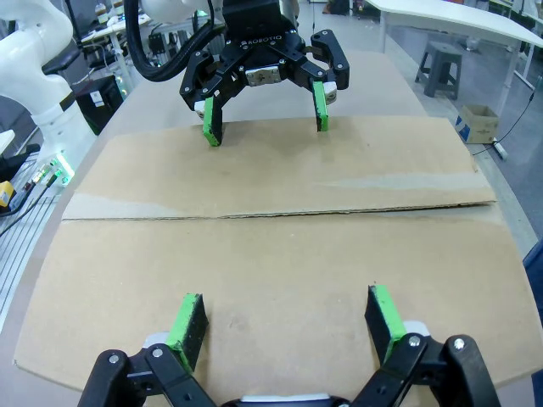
**Question:** Give the depth of the point at column 329, row 45 relative to the camera.
[A] 264.2 centimetres [B] 25.0 centimetres [C] 120.5 centimetres [D] 54.9 centimetres
**Answer:** [B] 25.0 centimetres

**Question:** Tell me how far into the scene the point at column 281, row 356 sits, measured from the camera.
[A] 21.9 centimetres [B] 13.3 centimetres [C] 5.0 centimetres [D] 8.1 centimetres
**Answer:** [B] 13.3 centimetres

**Question:** For this image, determine the depth of the point at column 239, row 176.
[A] 23.0 centimetres [B] 44.4 centimetres
**Answer:** [A] 23.0 centimetres

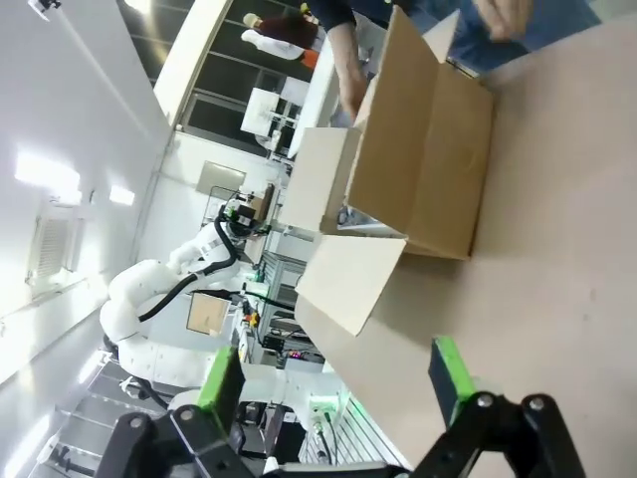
**Question:** Give the depth of the point at column 285, row 267 relative to the camera.
[A] 254.3 centimetres [B] 544.1 centimetres [C] 2490.8 centimetres [D] 1164.1 centimetres
**Answer:** [A] 254.3 centimetres

**Question:** Tell me how far into the scene the point at column 550, row 167 sits, measured from the camera.
[A] 33.9 centimetres [B] 21.7 centimetres
**Answer:** [A] 33.9 centimetres

**Question:** For this image, determine the depth of the point at column 436, row 326.
[A] 21.6 centimetres [B] 9.8 centimetres [C] 47.5 centimetres
**Answer:** [C] 47.5 centimetres

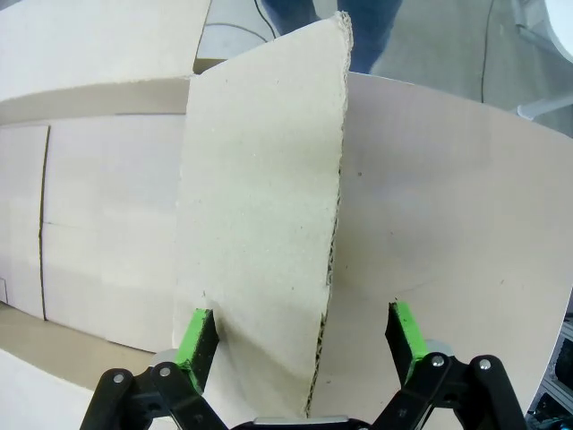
**Question:** Give the depth of the point at column 489, row 191 relative to the camera.
[A] 28.1 centimetres [B] 50.4 centimetres [C] 90.4 centimetres
**Answer:** [A] 28.1 centimetres

**Question:** Tell me how far into the scene the point at column 481, row 69 sits, measured from the camera.
[A] 104.7 centimetres [B] 54.8 centimetres
**Answer:** [A] 104.7 centimetres

**Question:** For this image, determine the depth of the point at column 301, row 81.
[A] 23.1 centimetres [B] 11.0 centimetres
**Answer:** [B] 11.0 centimetres

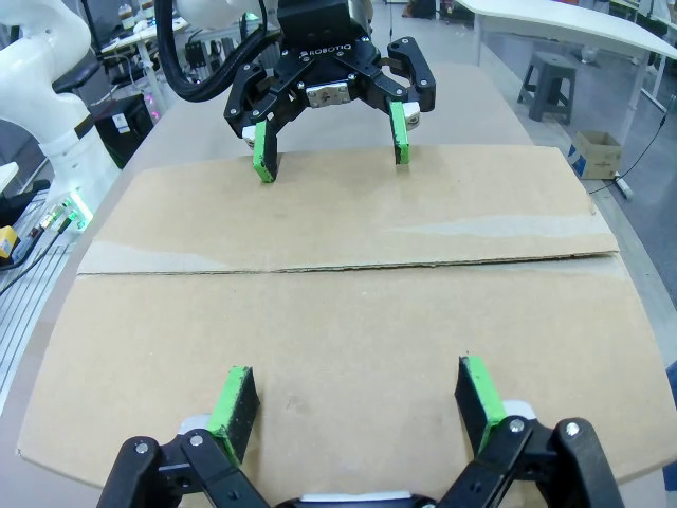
**Question:** Give the depth of the point at column 665, row 316 relative to the camera.
[A] 351.1 centimetres [B] 162.1 centimetres [C] 110.1 centimetres [D] 238.5 centimetres
**Answer:** [C] 110.1 centimetres

**Question:** Tell me how far into the scene the point at column 132, row 139 sits, measured from the camera.
[A] 93.6 centimetres [B] 313.4 centimetres [C] 51.2 centimetres [D] 171.3 centimetres
**Answer:** [D] 171.3 centimetres

**Question:** For this image, determine the depth of the point at column 169, row 157.
[A] 50.7 centimetres [B] 26.8 centimetres
**Answer:** [A] 50.7 centimetres

